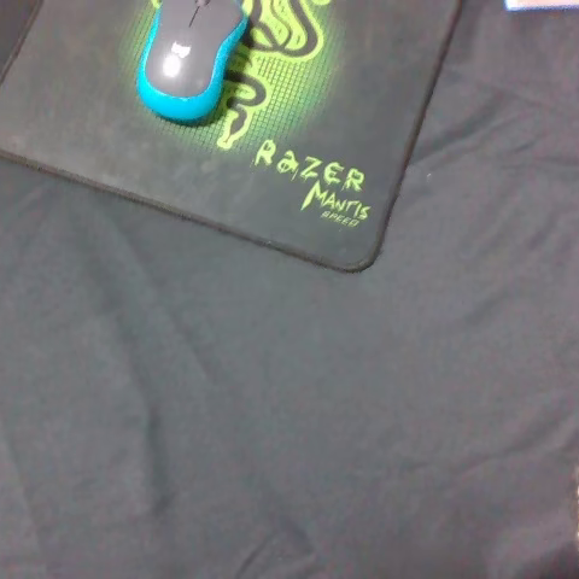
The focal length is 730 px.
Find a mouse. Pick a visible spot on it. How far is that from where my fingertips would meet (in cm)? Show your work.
Where the fingertips would meet: at (255, 471), depth ≈ 12.4 cm
Mouse: at (194, 39), depth ≈ 44.9 cm
Ahead = object depth - fingertip depth = 44.9 - 12.4 = 32.5 cm
Right of the fingertips ≈ -2.8 cm
Down from the fingertips ≈ -18.5 cm
Straight-line distance = sqrt(ahead^2 + right^2 + down^2) = sqrt(32.5^2 + (-2.8)^2 + (-18.5)^2) = 37.5 cm
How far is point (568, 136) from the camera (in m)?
0.485
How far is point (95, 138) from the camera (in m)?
0.469
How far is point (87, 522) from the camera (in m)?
0.403
